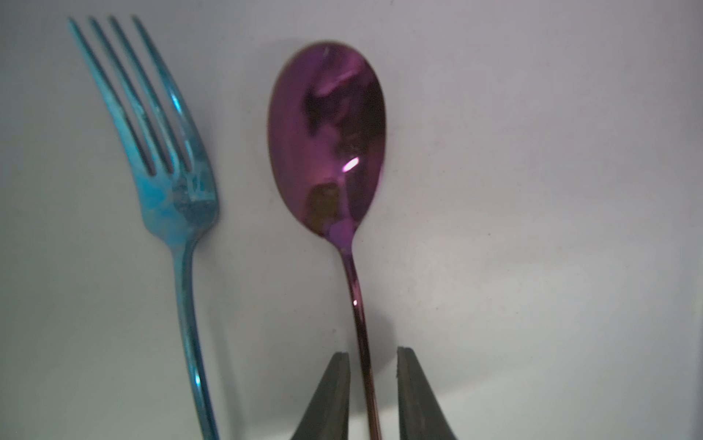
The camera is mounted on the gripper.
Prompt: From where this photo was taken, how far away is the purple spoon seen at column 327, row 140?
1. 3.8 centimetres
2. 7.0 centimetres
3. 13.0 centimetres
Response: 2

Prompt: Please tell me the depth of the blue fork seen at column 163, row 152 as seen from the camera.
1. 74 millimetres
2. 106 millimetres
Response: 1

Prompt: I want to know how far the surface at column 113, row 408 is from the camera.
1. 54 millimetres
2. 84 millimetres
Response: 2

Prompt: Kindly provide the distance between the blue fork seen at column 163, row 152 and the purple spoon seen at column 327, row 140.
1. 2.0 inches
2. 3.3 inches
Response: 1

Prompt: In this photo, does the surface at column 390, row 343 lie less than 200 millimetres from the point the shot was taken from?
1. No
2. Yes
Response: 2

